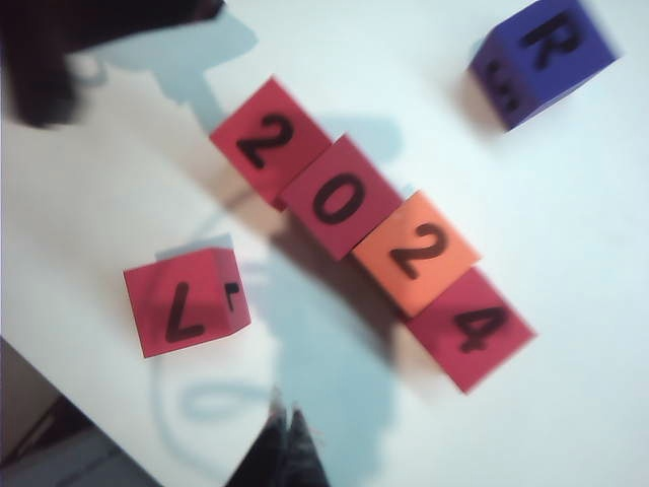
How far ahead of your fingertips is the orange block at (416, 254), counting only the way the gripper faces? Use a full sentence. Depth-wise, along the approach, the orange block at (416, 254) lies in front of the fingers by 0.150 metres.
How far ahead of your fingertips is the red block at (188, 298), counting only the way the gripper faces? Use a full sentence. Depth-wise, along the approach, the red block at (188, 298) lies in front of the fingers by 0.138 metres.
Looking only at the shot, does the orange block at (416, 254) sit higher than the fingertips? Yes.
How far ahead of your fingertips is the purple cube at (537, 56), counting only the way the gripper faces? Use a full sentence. Depth-wise, along the approach, the purple cube at (537, 56) lies in front of the fingers by 0.207 metres.
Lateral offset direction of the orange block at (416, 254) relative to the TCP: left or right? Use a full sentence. Horizontally, the orange block at (416, 254) is offset from the gripper to the right.
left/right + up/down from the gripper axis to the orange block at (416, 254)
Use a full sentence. The alignment correction needed for the orange block at (416, 254) in the end effector's frame is 0.053 metres right and 0.056 metres down.
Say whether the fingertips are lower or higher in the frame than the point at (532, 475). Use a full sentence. In the frame, the fingertips appear higher than the point at (532, 475).
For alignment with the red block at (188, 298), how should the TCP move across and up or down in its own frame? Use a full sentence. The in-plane displacement from the gripper axis to the red block at (188, 298) amounts to 0.073 metres left and 0.079 metres down.
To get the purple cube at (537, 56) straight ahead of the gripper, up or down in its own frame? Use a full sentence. In the gripper's frame, pointing straight at the purple cube at (537, 56) requires the gripper to move up.
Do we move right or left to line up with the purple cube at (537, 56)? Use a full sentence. With the gripper as reference, the purple cube at (537, 56) sits to the right.
